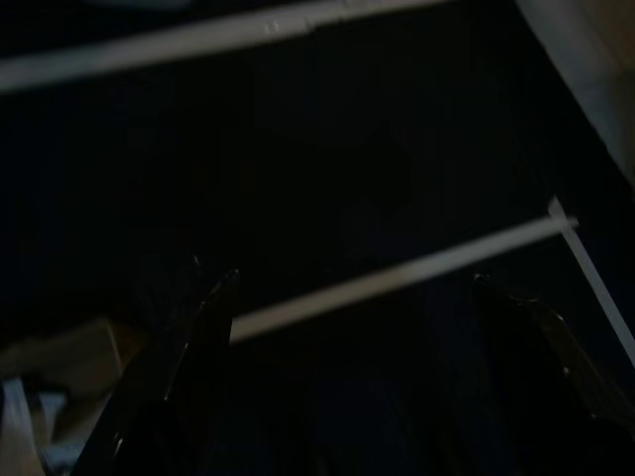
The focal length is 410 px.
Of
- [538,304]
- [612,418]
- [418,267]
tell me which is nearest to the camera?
[612,418]

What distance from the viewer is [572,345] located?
74 millimetres

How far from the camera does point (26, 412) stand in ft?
1.29

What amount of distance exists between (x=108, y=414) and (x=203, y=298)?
27 mm

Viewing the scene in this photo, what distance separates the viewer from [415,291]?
0.50 metres

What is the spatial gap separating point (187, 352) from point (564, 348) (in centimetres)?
6.9

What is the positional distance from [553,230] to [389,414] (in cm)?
33.2

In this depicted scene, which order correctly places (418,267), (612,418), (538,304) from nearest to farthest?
(612,418)
(538,304)
(418,267)

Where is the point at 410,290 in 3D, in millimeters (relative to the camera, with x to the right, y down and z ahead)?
(110, 65, 497)

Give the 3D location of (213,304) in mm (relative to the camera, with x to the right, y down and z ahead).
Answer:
(-23, 14, 85)

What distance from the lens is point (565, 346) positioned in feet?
0.24

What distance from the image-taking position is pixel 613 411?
0.06 m

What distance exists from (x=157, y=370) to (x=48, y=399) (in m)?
0.45

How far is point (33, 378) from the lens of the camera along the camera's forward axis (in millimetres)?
411

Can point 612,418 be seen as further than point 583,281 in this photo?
No

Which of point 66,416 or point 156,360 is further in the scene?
point 66,416

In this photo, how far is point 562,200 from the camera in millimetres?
566

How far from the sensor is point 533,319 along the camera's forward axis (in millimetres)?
80

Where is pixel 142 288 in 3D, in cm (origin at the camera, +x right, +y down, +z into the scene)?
(-20.1, 5.7, 45.3)

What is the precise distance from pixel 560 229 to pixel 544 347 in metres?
0.56

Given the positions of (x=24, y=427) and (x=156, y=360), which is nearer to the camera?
(x=156, y=360)

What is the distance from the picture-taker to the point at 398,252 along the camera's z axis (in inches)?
20.00

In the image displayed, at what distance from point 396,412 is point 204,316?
436 mm
